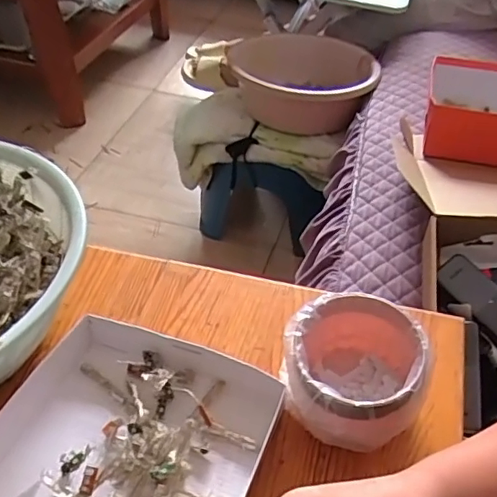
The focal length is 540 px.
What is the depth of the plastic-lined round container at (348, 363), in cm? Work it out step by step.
Endpoints: (358, 293), (358, 452)
Physical size ≈ 14.5 cm
Apparent size = 452 - 293 = 159 px
Distance from the camera = focal length · physical size / apparent size = 540 · 14.5 / 159 = 49.2 cm
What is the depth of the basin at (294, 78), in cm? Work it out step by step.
Endpoints: (227, 65), (380, 79)
Physical size ≈ 35.2 cm
Apparent size = √((380 - 227)² + (79 - 65)²) = 154 px
Distance from the camera = focal length · physical size / apparent size = 540 · 35.2 / 154 = 123.4 cm
